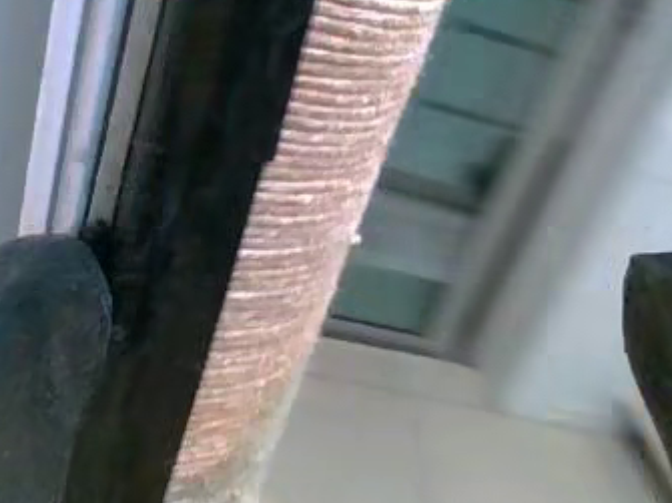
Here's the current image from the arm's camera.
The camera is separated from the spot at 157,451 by 10.5 cm.
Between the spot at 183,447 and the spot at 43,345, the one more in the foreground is the spot at 43,345.
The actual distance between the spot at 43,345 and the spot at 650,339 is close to 6.7 cm.
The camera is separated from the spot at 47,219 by 9.5 cm.
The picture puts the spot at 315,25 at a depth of 7.9 cm.
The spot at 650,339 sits 9.7 cm from the camera.
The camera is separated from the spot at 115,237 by 9.1 cm.
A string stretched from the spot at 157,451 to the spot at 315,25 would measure 5.8 cm.
